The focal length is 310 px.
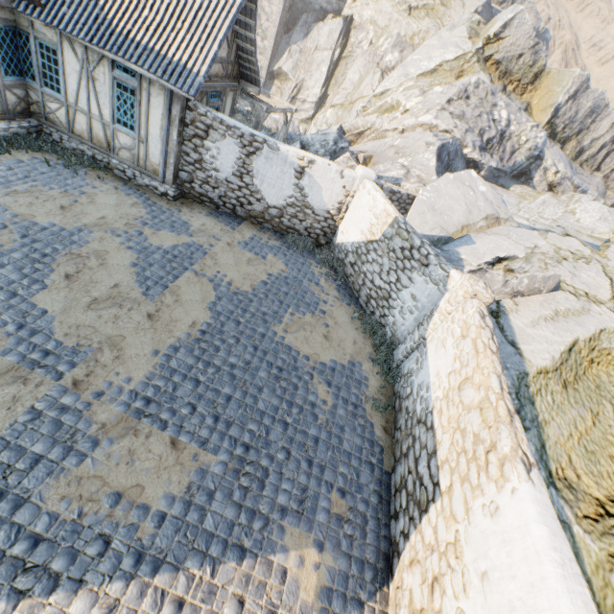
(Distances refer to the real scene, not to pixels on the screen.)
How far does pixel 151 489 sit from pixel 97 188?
9073 millimetres

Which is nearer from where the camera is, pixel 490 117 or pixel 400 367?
pixel 400 367

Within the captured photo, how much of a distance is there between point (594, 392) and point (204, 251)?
1066 cm

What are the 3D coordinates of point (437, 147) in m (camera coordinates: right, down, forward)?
(6.20, -7.56, 14.52)

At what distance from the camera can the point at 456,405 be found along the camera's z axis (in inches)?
218

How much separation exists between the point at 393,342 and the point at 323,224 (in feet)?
17.2

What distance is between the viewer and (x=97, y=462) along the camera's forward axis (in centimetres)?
470

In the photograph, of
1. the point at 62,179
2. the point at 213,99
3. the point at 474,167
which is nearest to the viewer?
the point at 62,179

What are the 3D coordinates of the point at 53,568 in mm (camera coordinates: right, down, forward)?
(-3138, 3233, 3797)

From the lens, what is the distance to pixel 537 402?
6.29 metres

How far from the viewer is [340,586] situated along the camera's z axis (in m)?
4.76

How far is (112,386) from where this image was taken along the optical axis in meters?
5.58

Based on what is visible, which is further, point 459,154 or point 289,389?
point 459,154

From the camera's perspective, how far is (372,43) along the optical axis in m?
31.4

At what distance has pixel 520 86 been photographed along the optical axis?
23234 millimetres

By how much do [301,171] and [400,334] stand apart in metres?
6.33

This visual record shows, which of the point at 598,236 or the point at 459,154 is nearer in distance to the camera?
the point at 598,236

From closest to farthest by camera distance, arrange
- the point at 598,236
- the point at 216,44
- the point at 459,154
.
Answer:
the point at 216,44 < the point at 598,236 < the point at 459,154

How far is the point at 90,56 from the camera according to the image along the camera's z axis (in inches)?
344

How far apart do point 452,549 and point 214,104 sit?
13.2 meters

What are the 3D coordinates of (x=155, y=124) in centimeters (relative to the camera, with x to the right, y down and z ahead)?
(-462, -559, 938)

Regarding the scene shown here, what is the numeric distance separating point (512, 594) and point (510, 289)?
23.9 feet

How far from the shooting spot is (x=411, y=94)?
1869 cm
